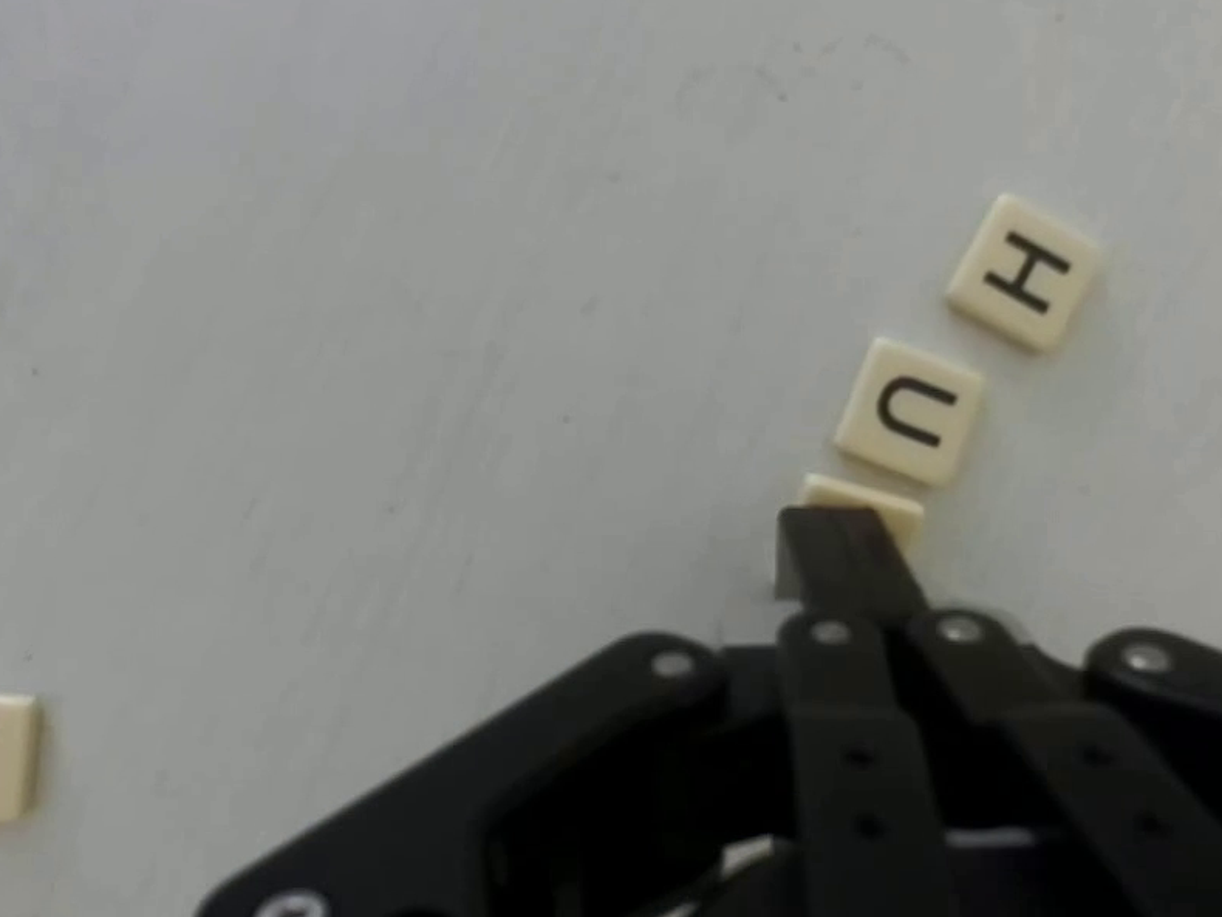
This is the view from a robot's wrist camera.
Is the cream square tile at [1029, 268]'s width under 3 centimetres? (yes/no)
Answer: Yes
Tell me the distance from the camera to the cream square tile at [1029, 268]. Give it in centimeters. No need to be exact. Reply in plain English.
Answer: 18 centimetres, roughly.
